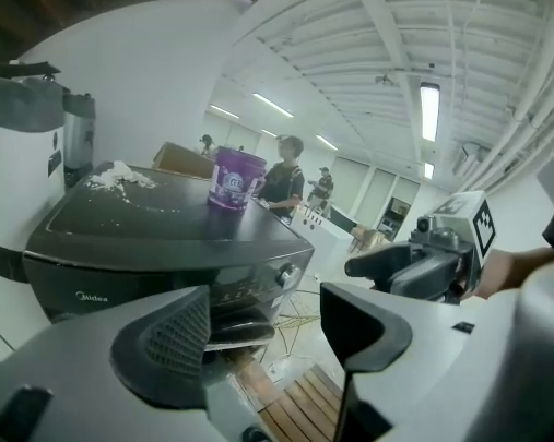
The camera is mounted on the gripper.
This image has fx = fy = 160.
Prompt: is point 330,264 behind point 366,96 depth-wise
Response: yes

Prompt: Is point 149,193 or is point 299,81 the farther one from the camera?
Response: point 299,81

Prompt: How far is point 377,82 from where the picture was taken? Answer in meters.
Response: 1.22

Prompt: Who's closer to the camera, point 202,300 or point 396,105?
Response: point 202,300

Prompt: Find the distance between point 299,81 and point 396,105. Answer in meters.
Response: 1.58

